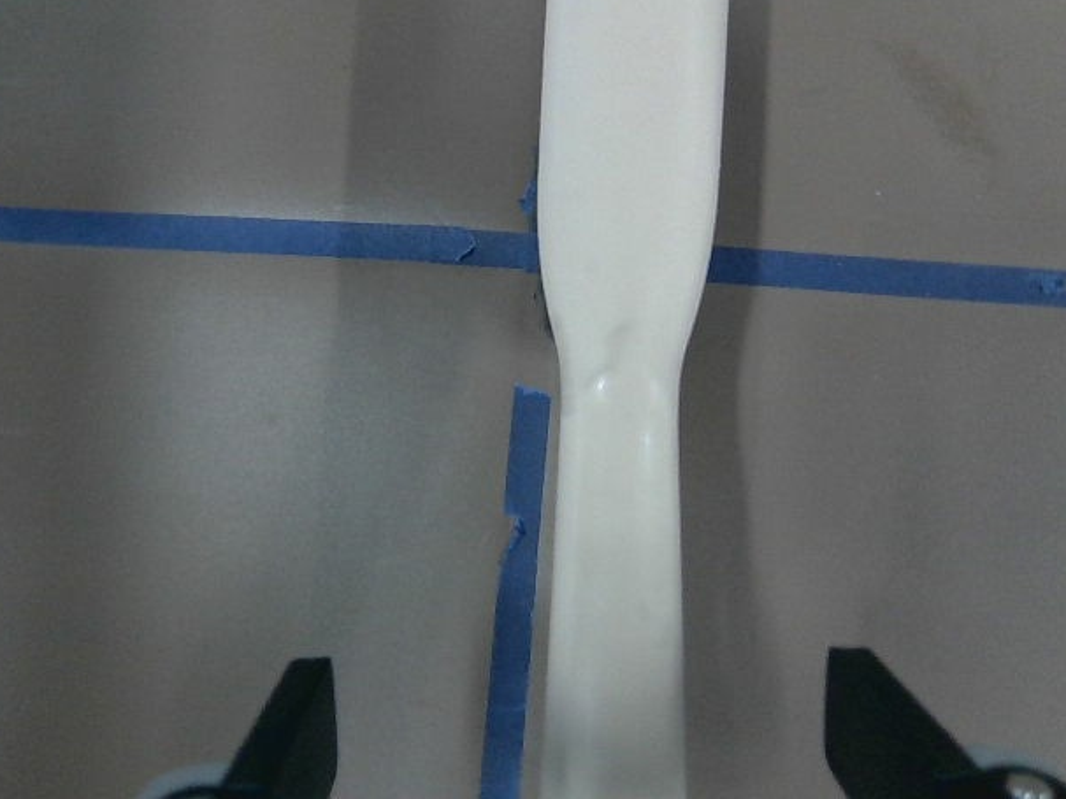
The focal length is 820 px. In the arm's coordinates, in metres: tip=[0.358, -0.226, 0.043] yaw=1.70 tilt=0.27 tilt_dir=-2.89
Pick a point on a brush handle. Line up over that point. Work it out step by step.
Brush handle: pixel (633, 104)
Where the gripper would land: (572, 667)
Gap right in the image: about 0.016 m
Gap up in the image: about 0.114 m
Image right, in the arm's axes = (cos(yaw), sin(yaw)) = (cos(1.70), sin(1.70)) = (-0.129, 0.992)
Image up, in the arm's axes = (-sin(yaw), cos(yaw)) = (-0.992, -0.129)
Move = gap right * image right + gap up * image up = 0.016 * (-0.129, 0.992) + 0.114 * (-0.992, -0.129) = (-0.115, 0.001) m
Target = tip + move = (0.358, -0.226) + (-0.115, 0.001) = (0.243, -0.225) m
Length of the move = sqrt((-0.115)^2 + 0.001^2) = 0.115 m
Lined up before the move (within 0.02 m)? 0.115 >= 0.02, so no
